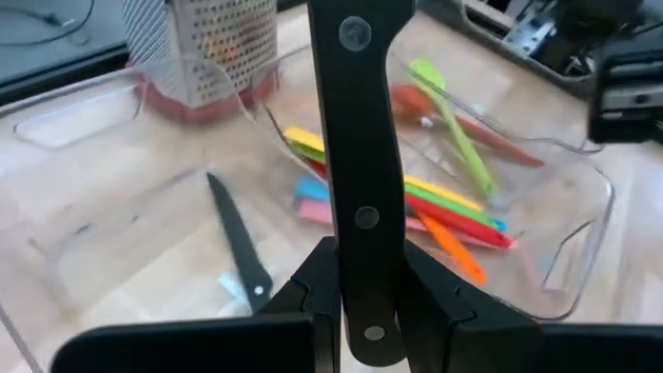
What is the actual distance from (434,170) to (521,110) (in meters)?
0.219

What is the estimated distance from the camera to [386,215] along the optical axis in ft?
0.267

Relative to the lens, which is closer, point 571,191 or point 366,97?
point 366,97

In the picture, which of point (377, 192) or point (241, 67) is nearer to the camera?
point (377, 192)

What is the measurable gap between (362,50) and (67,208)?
0.288 meters

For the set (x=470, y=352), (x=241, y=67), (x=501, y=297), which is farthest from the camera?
(x=241, y=67)

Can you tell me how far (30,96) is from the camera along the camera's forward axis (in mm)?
337

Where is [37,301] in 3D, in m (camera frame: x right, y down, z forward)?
(-0.191, 0.075, 0.220)

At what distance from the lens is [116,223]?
10.39 inches

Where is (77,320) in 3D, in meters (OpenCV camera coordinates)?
(-0.164, 0.087, 0.219)

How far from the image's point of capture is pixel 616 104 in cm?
18.6

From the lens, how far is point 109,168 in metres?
0.294

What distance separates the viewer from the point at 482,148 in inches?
15.63

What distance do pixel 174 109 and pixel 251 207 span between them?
0.427 feet

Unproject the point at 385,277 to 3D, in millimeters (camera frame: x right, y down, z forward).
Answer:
(13, 23, 85)

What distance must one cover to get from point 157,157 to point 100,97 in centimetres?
10.4

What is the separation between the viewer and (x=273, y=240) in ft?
0.926

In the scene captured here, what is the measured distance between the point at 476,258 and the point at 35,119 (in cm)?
42.0

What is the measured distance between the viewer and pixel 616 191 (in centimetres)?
42.3

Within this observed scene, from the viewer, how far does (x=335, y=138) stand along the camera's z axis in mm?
78

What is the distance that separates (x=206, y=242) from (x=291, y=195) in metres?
0.085

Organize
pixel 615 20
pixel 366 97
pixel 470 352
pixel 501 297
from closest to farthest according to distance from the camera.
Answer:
pixel 470 352, pixel 366 97, pixel 501 297, pixel 615 20

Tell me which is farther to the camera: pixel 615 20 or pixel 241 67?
pixel 615 20
